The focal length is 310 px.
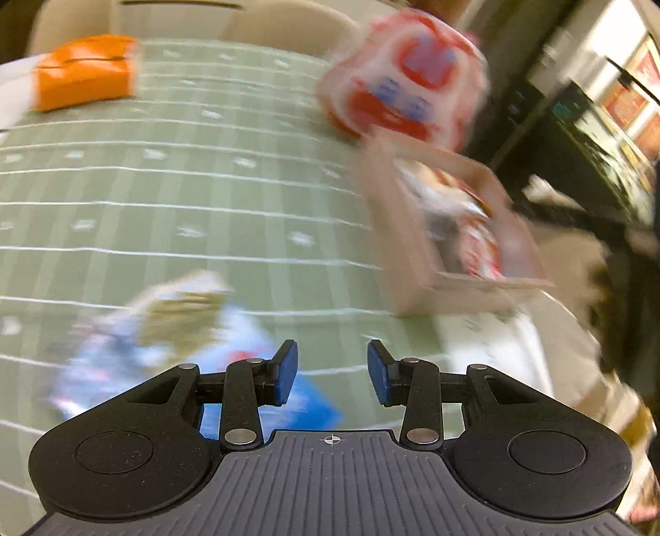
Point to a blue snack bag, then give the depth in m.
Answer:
(165, 346), 0.161 m

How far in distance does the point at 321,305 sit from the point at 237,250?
8.2 cm

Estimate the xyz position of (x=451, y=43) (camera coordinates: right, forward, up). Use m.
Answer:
(0.150, 0.281, 0.283)

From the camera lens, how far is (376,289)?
278 millimetres

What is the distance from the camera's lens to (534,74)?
1.531 meters

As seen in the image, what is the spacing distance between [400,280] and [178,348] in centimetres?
18.3

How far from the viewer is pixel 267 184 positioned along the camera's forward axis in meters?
0.299

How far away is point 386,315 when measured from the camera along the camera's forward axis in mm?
267

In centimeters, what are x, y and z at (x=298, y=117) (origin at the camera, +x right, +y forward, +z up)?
(-4.6, 39.0, 21.6)

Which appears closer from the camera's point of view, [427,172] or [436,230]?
[436,230]

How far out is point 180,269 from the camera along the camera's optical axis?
21.7cm

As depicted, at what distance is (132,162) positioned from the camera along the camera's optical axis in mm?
250

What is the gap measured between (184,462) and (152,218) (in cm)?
23.4

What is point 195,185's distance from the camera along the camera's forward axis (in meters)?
0.264

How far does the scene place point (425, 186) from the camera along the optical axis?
1.055 ft

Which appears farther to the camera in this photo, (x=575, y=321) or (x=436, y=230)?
(x=575, y=321)

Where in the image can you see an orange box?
(83, 70)

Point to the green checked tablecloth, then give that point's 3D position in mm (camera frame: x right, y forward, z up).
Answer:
(206, 186), at (-118, 269, 82)

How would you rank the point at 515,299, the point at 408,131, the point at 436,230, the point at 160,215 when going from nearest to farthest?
the point at 160,215, the point at 436,230, the point at 515,299, the point at 408,131

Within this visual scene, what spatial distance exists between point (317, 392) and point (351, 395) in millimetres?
28
